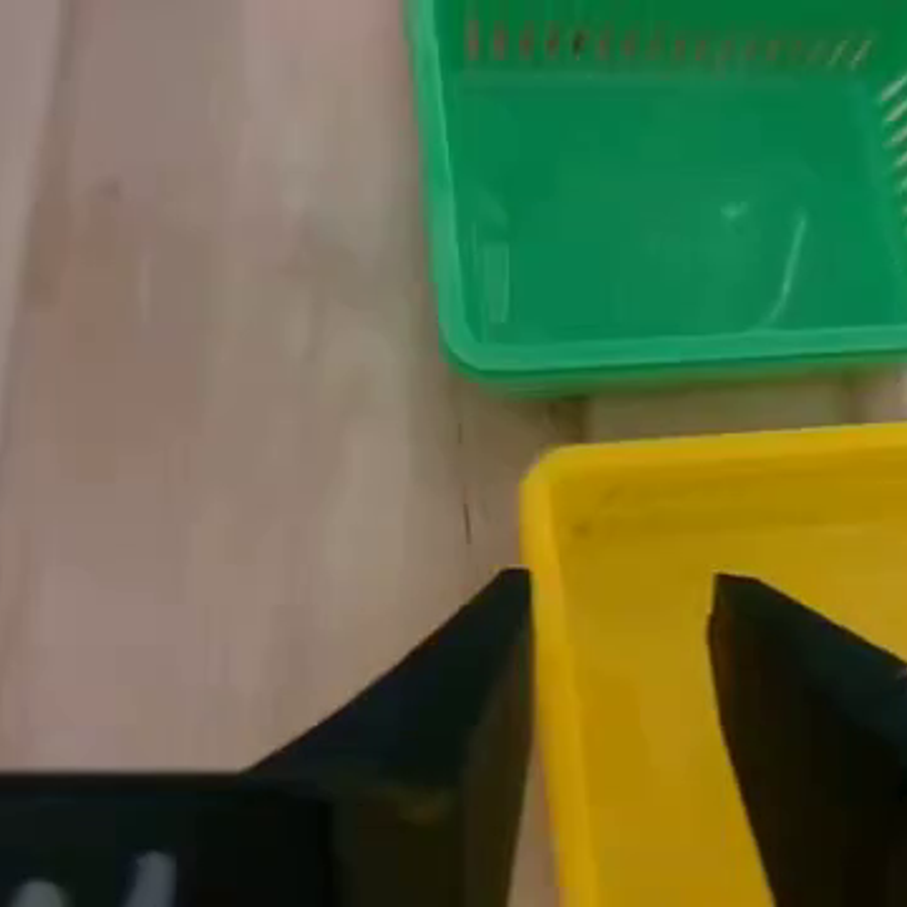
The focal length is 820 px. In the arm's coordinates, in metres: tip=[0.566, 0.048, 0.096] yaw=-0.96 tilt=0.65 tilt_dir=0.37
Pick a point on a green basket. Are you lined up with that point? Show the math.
Green basket: pixel (757, 187)
Spot straight below the gripper: (525, 636)
Gap right in the image ≈ 0.065 m
Gap up in the image ≈ 0.130 m
Image right, in the arm's axes = (cos(yaw), sin(yaw)) = (cos(-0.96), sin(-0.96)) = (0.574, -0.819)
Image up, in the arm's axes = (-sin(yaw), cos(yaw)) = (0.819, 0.574)
Move = gap right × image right + gap up × image up = 0.065 × (0.574, -0.819) + 0.130 × (0.819, 0.574) = (0.144, 0.021) m
New position = tip + move = (0.566, 0.048) + (0.144, 0.021) = (0.710, 0.069) m
Length of the move = √(0.144² + 0.021²) = 0.146 m
Lined up (within 0.02 m)? 0.146 ≥ 0.02, so no
